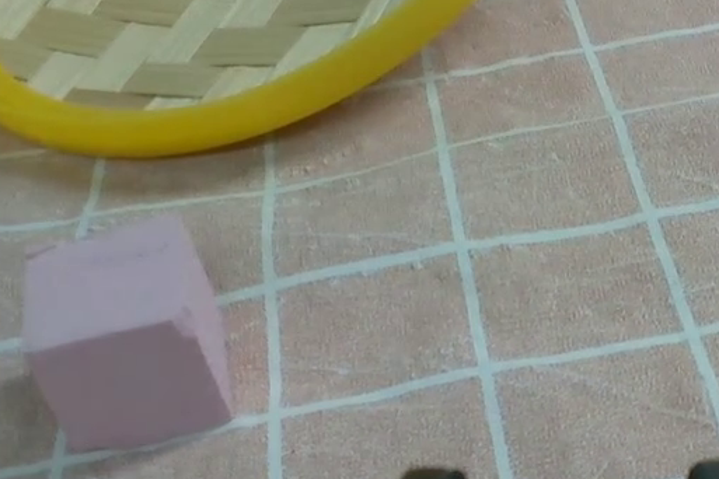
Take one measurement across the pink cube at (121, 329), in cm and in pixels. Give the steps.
Actual span ≈ 4.8 cm
Edges: (95, 235), (153, 443)
Apparent span = √((153 − 95)² + (443 − 235)²) = 216 px
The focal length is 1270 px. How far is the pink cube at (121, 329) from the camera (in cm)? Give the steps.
Depth = focal length × actual span / apparent span = 1270 × 4.8 / 216 = 28.2 cm
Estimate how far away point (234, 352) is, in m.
0.302
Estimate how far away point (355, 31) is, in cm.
36.5
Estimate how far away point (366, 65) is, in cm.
35.0
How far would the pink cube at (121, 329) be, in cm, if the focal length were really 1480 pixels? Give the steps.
Depth = focal length × actual span / apparent span = 1480 × 4.8 / 216 = 32.9 cm
